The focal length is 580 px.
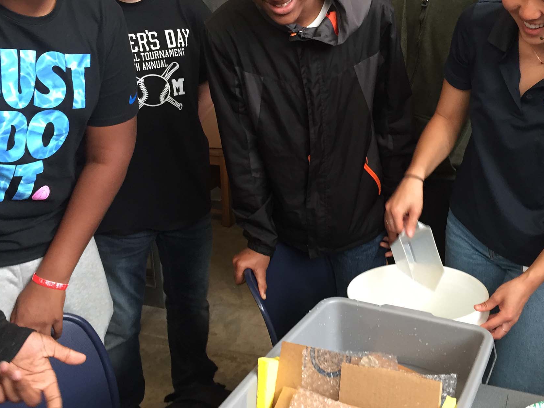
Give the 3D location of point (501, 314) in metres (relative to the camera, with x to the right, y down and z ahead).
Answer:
(0.41, 0.20, 1.03)

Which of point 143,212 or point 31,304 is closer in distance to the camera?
point 31,304

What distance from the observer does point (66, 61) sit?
1118 mm

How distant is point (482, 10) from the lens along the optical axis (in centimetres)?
120

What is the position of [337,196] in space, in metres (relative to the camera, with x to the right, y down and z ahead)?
(0.16, -0.02, 1.38)

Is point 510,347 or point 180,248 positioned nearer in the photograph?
point 510,347

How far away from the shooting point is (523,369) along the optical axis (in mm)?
1240

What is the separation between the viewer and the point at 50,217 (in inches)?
48.0

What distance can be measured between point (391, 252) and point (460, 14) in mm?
649

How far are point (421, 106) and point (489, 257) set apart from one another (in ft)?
1.75

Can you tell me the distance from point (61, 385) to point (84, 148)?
0.50 metres

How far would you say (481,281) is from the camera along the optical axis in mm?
1227

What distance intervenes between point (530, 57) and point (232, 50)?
65 cm

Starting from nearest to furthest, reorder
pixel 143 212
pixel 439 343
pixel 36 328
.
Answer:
pixel 439 343 < pixel 36 328 < pixel 143 212

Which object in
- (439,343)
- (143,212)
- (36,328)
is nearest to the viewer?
(439,343)

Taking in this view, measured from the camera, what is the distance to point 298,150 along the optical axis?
135 cm

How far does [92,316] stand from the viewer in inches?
54.0

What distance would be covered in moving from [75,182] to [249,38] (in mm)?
493

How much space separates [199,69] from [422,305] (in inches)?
36.1

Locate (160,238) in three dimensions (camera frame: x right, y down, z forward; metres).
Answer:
(-0.33, 0.10, 1.75)

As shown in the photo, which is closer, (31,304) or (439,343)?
(439,343)

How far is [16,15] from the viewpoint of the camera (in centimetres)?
105

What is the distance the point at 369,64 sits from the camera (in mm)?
1342
